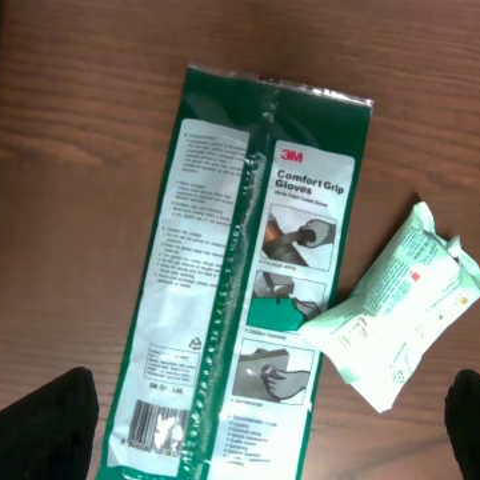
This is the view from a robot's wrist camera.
To close the sideways distance to the barcode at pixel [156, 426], should the arm shift right or left as seen by the wrist camera?
Left
With pixel x increasing to the right, is the image centre's x minus the barcode's x-coordinate negative or positive?
Positive
Suppose the green glove pack at pixel [210, 418] and the wipes pack at pixel [423, 282] switched positions. On which side of the wipes pack at pixel [423, 282] would the green glove pack at pixel [210, 418] then be, right or left?
Right
Suppose the wipes pack at pixel [423, 282] is pushed on its left side, camera view. Does it slide toward the green glove pack at pixel [210, 418]?
No
